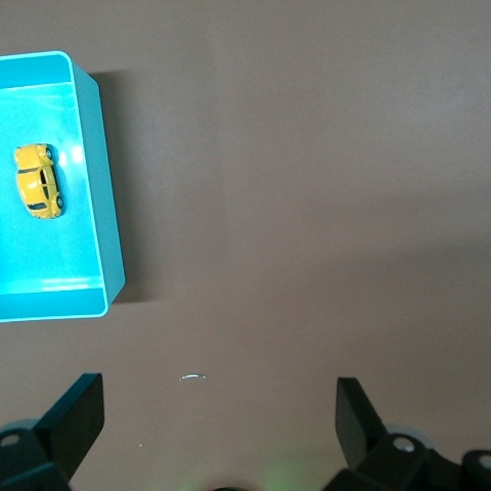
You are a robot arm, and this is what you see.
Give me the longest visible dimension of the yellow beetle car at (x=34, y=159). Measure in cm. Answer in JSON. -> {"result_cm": 10.4}
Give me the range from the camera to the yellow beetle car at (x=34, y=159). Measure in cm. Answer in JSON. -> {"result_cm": 54.8}
